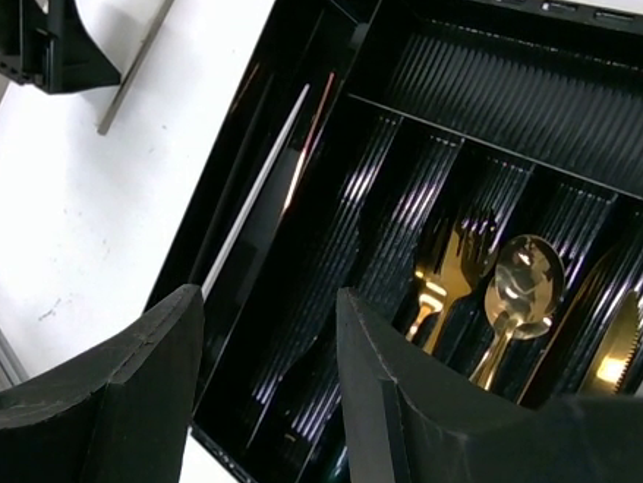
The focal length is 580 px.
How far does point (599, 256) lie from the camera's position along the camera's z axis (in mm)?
302

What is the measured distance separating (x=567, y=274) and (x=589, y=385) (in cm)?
5.7

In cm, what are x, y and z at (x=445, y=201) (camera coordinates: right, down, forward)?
(7.2, -2.3, 33.7)

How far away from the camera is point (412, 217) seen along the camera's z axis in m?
0.37

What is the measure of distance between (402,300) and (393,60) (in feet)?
0.53

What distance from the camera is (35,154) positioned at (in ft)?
2.05

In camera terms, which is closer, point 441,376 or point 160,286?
point 441,376

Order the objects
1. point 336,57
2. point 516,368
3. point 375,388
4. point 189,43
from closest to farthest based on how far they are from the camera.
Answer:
point 375,388
point 516,368
point 336,57
point 189,43

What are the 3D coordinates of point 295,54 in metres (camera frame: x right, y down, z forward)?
(-0.020, -0.142, 0.434)

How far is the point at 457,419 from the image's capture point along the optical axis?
0.07m

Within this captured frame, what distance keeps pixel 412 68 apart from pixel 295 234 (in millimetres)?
137

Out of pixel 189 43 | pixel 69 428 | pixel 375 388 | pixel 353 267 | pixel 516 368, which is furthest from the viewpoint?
pixel 189 43

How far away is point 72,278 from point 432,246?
0.38 meters

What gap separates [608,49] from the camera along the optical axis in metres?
0.31

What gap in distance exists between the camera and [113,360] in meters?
0.09

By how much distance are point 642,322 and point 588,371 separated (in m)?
0.04

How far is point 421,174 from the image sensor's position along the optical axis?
0.37m

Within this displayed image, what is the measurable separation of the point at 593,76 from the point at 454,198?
10.2 centimetres

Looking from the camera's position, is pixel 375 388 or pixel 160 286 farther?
pixel 160 286

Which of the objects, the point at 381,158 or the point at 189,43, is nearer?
the point at 381,158

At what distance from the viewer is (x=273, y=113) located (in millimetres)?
444

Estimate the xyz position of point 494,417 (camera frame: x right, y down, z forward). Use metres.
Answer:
(0.020, 0.021, 0.070)

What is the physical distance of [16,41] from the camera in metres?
0.46
